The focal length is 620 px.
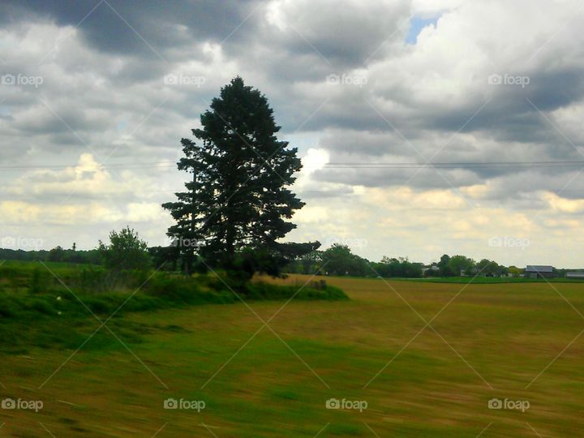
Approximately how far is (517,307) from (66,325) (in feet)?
82.3

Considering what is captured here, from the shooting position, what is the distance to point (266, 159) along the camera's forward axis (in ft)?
115

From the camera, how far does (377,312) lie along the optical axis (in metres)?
26.2

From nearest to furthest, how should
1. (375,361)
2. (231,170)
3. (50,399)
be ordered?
1. (50,399)
2. (375,361)
3. (231,170)

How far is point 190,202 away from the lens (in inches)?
1320

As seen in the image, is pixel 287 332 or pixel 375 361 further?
pixel 287 332

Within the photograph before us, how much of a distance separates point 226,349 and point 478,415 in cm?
648

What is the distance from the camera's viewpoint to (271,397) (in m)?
8.65

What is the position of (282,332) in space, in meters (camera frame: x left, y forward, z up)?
(0.24, 16.69, -3.05)

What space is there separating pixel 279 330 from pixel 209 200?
56.6 feet

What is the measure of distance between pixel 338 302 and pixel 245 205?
738 cm

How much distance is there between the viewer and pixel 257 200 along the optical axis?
34.7m

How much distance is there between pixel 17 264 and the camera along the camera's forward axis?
18838mm

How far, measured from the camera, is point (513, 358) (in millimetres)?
13127

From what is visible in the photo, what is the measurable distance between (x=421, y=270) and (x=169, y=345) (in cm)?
4681

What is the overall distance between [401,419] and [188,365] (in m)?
4.56

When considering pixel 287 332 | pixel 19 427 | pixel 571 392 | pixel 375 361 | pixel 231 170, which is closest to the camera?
pixel 19 427

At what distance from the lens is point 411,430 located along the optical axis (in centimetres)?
708

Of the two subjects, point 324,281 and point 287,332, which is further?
point 324,281

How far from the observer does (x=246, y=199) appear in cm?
3385

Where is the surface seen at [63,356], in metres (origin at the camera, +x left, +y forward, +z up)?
(3.85, 10.78, -2.32)

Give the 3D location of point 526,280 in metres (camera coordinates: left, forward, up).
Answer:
(-28.32, 73.56, -7.39)

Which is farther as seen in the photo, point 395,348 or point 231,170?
point 231,170
